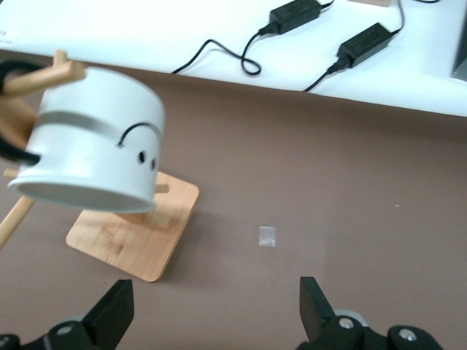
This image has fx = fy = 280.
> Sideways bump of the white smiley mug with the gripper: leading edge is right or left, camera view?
left
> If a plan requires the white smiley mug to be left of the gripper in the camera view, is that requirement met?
yes
